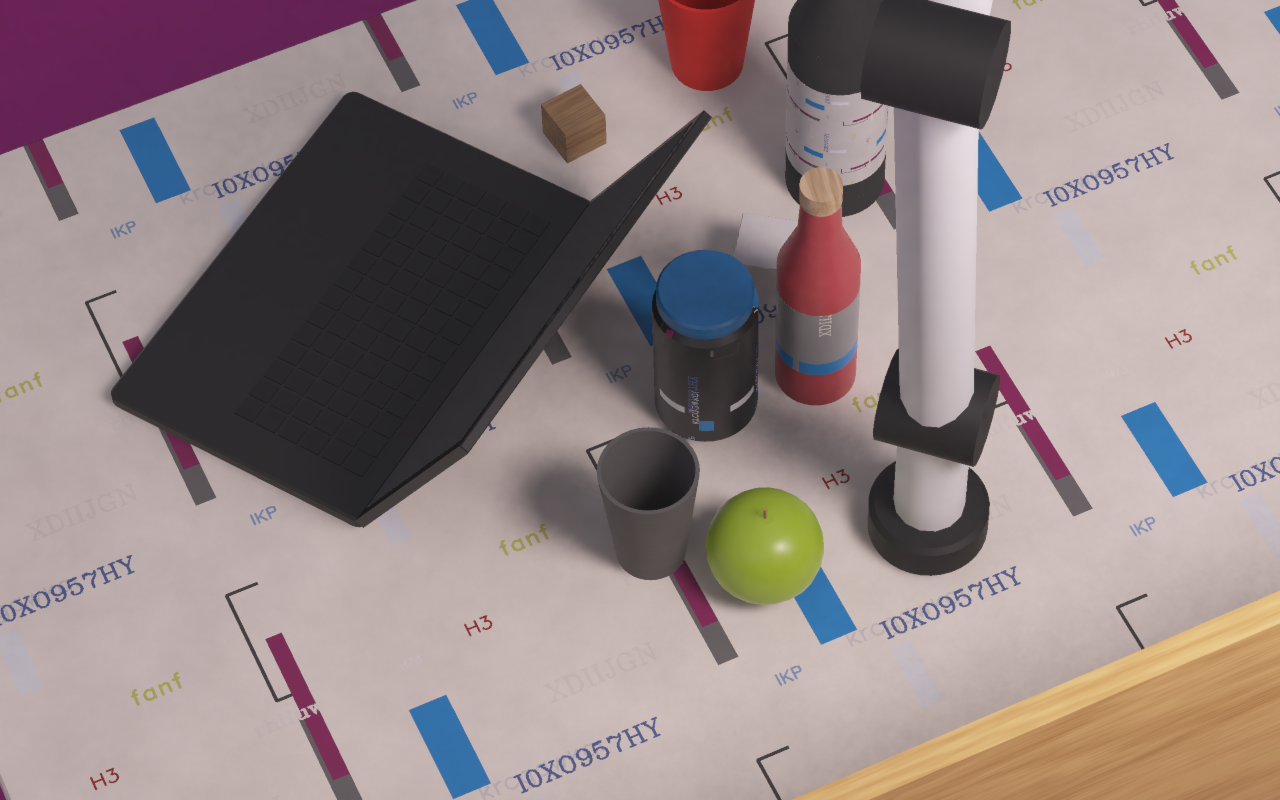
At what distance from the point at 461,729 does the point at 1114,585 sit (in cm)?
47.6

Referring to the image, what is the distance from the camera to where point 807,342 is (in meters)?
2.865

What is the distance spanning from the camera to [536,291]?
291.5 centimetres

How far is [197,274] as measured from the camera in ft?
9.866

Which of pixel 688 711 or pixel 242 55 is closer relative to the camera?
pixel 688 711

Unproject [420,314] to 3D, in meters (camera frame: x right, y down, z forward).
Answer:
(-0.163, -0.064, 2.967)

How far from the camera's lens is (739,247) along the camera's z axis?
116.28 inches

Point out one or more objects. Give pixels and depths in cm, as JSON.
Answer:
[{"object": "cup", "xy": [649, 499], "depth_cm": 285.5}, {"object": "cube", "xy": [574, 123], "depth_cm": 303.4}]

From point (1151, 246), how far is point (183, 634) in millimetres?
782

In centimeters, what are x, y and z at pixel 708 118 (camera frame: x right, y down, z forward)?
(4.9, -20.1, 284.7)

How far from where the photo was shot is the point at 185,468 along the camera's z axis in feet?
9.551

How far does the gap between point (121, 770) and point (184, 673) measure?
8.6 cm

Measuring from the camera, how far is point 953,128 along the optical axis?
7.677 feet

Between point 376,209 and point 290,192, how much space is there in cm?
6.8

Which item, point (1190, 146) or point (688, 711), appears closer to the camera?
point (688, 711)

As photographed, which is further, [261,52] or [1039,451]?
[261,52]

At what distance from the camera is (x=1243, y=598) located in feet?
9.297

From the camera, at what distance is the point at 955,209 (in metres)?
2.432
